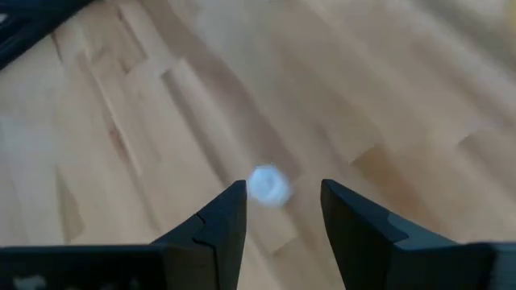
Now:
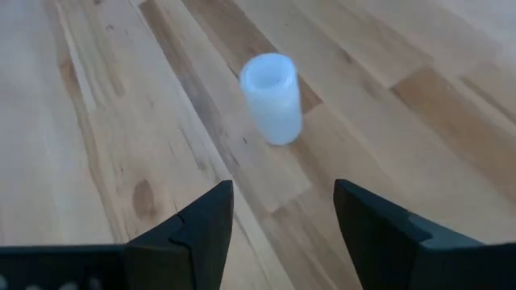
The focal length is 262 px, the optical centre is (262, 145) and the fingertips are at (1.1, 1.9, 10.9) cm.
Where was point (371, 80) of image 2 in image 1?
[339, 155]
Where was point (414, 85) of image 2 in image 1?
[368, 160]
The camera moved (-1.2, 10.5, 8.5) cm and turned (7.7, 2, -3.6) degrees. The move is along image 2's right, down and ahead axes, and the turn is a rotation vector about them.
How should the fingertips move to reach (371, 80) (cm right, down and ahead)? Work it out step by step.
Same point in image 1: (339, 155)
Lens distortion: small
With the camera's turn undone = (339, 155) rotated by (-7.7, -2, 3.6) degrees = (328, 195)
Parallax in y = 195 - 80 = 115 px
Pixels from centre = 195 - 145 = 50 px
Depth = (focal length * move down - pixels from centre * move ahead) / parallax = (262 * 10.5 - 50 * 8.5) / 115 = (2751 - 425) / 115 = 2326 / 115 = 20.2 cm
Right of the camera = (x - centre x) * depth / focal length = (371 - 262) * 20.2 / 262 = 8.4 cm
Down from the camera = (y - centre y) * depth / focal length = (80 - 145) * 20.2 / 262 = -5.0 cm
Offset = (right, down, depth) - fingertips = (8.4, -5.0, 20.2) - (1.1, 1.9, 10.9) = (7.3, -6.9, 9.3) cm
Between the fingers? no
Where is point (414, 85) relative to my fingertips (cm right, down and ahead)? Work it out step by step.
Same point in image 1: (368, 160)
Lens distortion: small
With the camera's turn undone = (368, 160) rotated by (-7.7, -2, 3.6) degrees = (357, 202)
Parallax in y = 202 - 85 = 117 px
Pixels from centre = 202 - 145 = 57 px
Depth = (focal length * move down - pixels from centre * move ahead) / parallax = (262 * 10.5 - 57 * 8.5) / 117 = (2751 - 484.5) / 117 = 2266.5 / 117 = 19.4 cm
Right of the camera = (x - centre x) * depth / focal length = (414 - 262) * 19.4 / 262 = 11.3 cm
Down from the camera = (y - centre y) * depth / focal length = (85 - 145) * 19.4 / 262 = -4.4 cm
Offset = (right, down, depth) - fingertips = (11.3, -4.4, 19.4) - (1.1, 1.9, 10.9) = (10.2, -6.3, 8.5) cm
Between the fingers? no
